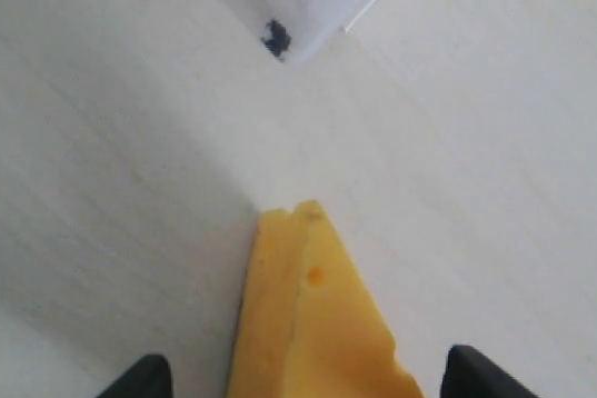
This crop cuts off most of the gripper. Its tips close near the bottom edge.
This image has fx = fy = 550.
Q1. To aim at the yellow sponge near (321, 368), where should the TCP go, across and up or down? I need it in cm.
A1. 0.3cm right; 1.0cm up

